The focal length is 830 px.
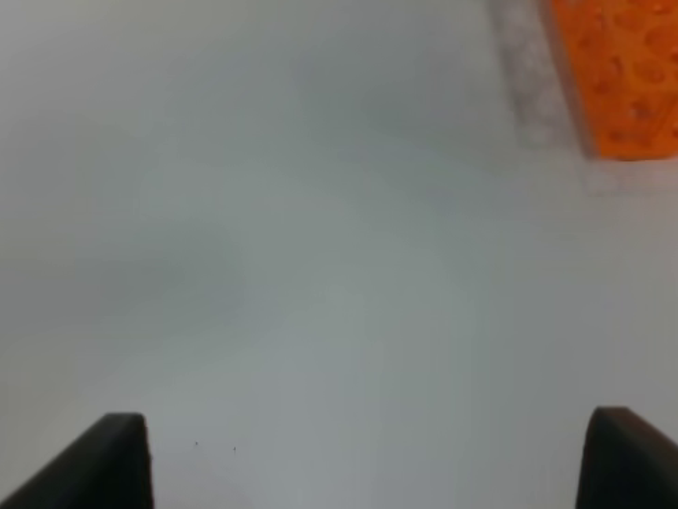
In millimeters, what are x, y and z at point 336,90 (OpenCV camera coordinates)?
(-1, -90, 460)

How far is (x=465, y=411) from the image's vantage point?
0.363 metres

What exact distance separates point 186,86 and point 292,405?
0.638 feet

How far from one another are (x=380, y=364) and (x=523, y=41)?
22.7 centimetres

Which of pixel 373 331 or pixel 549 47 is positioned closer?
pixel 373 331

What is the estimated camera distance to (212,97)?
0.453 metres

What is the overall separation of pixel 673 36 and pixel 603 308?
0.148 meters

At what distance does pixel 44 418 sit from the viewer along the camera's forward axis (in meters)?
0.352

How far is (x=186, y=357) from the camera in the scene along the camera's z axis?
1.214 ft

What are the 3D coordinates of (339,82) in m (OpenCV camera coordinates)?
(0.000, -0.095, 0.464)

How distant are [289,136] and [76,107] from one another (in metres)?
0.114

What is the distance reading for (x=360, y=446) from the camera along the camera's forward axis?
0.352m

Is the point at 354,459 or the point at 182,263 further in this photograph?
the point at 182,263

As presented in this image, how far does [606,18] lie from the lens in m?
0.436

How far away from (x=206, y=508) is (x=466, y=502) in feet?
0.348

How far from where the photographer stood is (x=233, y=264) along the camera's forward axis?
398 millimetres

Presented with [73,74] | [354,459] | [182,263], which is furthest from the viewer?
[73,74]

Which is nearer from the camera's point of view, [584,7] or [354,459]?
[354,459]

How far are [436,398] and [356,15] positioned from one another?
0.795ft

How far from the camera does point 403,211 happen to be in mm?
419

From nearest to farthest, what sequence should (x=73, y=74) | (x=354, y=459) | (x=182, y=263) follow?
(x=354, y=459), (x=182, y=263), (x=73, y=74)

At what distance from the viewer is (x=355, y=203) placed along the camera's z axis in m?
0.421

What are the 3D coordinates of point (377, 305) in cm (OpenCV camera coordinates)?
(1.8, 2.4, 38.9)
